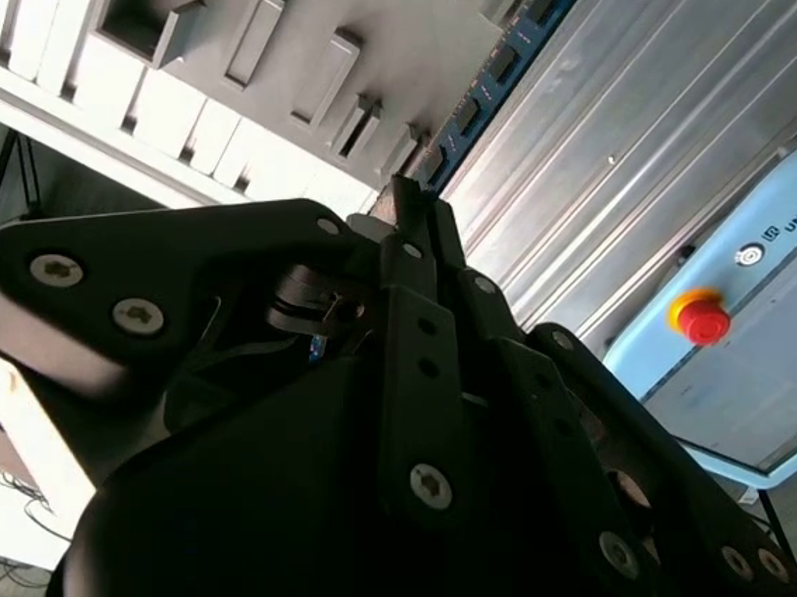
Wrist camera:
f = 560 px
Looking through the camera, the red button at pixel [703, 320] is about 35.5 cm away.
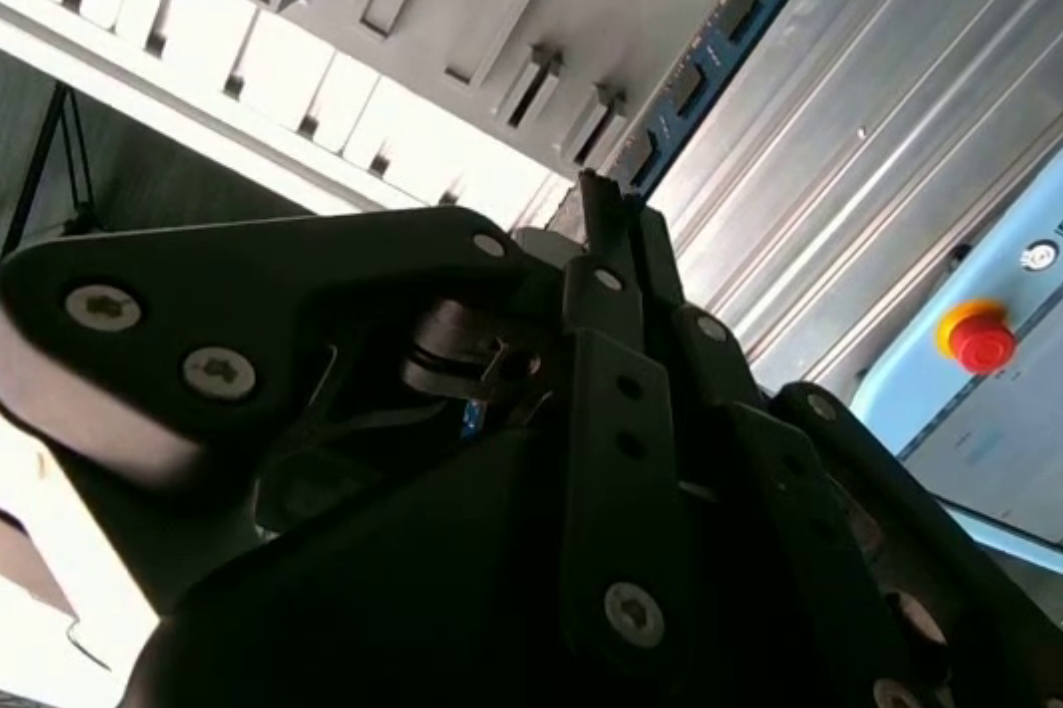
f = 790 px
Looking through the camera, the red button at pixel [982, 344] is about 38.8 cm away.
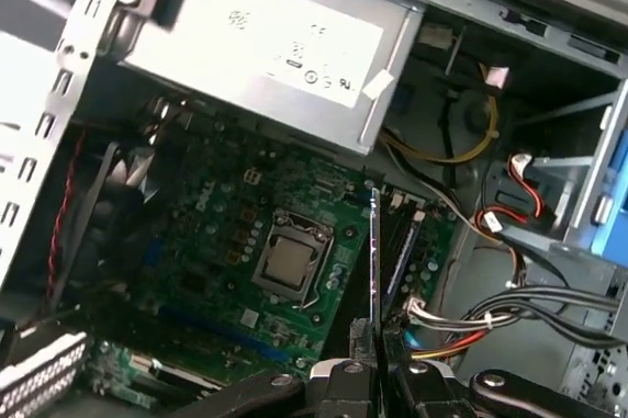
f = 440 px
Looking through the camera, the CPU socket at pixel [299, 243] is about 35.1 cm away.
